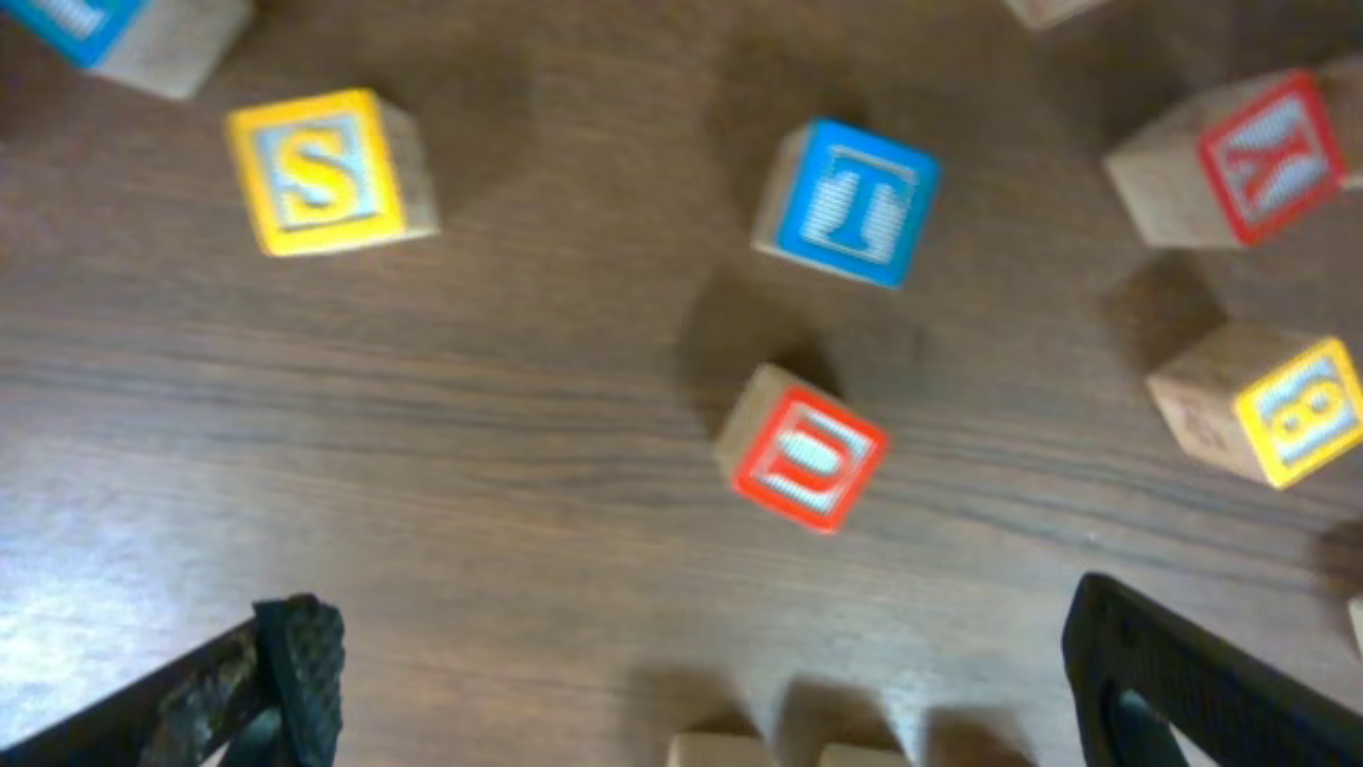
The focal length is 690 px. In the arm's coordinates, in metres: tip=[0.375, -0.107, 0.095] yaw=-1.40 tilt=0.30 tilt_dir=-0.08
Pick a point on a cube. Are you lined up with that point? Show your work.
Cube: pixel (1257, 393)
Going straight down, the gripper lands at: (651, 442)
Error right in the image ≈ 0.153 m
Error up in the image ≈ 0.019 m
Image right, in the arm's axes = (cos(yaw), sin(yaw)) = (cos(-1.40), sin(-1.40)) = (0.170, -0.985)
Image up, in the arm's axes = (-sin(yaw), cos(yaw)) = (0.985, 0.170)
Move = error right × image right + error up × image up = 0.153 × (0.170, -0.985) + 0.019 × (0.985, 0.170) = (0.045, -0.147) m
New position = tip + move = (0.375, -0.107) + (0.045, -0.147) = (0.420, -0.254) m
Length of the move = √(0.045² + (-0.147)²) = 0.154 m
Lined up (within 0.02 m)? 0.154 ≥ 0.02, so no
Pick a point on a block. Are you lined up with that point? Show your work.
Block: pixel (848, 194)
Going straight down, the gripper lands at: (651, 442)
Error right in the image ≈ 0.043 m
Error up in the image ≈ 0.066 m
Image right, in the arm's axes = (cos(yaw), sin(yaw)) = (cos(-1.40), sin(-1.40)) = (0.170, -0.985)
Image up, in the arm's axes = (-sin(yaw), cos(yaw)) = (0.985, 0.170)
Move = error right × image right + error up × image up = 0.043 × (0.170, -0.985) + 0.066 × (0.985, 0.170) = (0.072, -0.031) m
New position = tip + move = (0.375, -0.107) + (0.072, -0.031) = (0.447, -0.138) m
Length of the move = √(0.072² + (-0.031)²) = 0.078 m
Lined up (within 0.02 m)? 0.078 ≥ 0.02, so no
